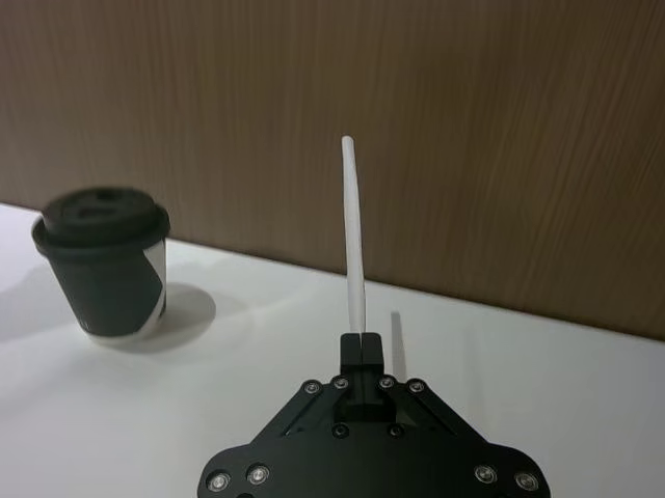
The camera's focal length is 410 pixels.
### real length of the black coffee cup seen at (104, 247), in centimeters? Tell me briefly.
Roughly 12 cm at its longest.

